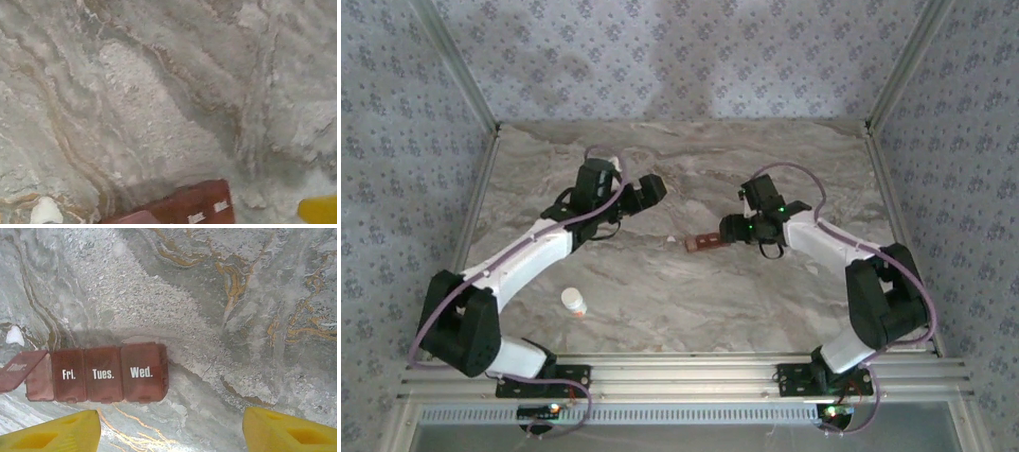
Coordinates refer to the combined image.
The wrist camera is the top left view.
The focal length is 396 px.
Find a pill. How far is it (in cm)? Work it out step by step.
Pixel: (44, 211)
Edge pixels: (31, 213), (59, 208)
Size in the image = sqrt((59 - 31)^2 + (213 - 208)^2) = 28 px
True size ≈ 1.7 cm
Depth = focal length * true size / size in the image = 396 * 1.7 / 28 = 24.0 cm
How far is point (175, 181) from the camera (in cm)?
31.9
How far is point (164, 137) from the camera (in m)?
0.32
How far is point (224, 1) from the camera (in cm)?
40.8
